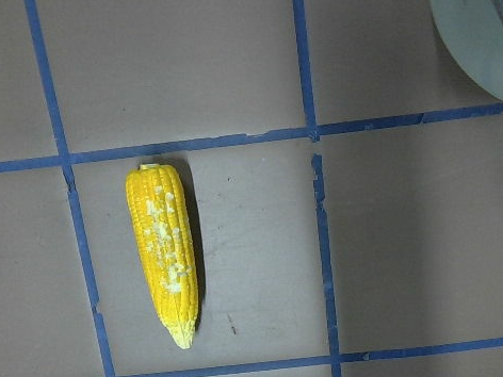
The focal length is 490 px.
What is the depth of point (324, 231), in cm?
48.7
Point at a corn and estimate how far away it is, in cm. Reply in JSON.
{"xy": [155, 194], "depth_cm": 43.2}
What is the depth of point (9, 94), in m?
0.457
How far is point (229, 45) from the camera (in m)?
0.446
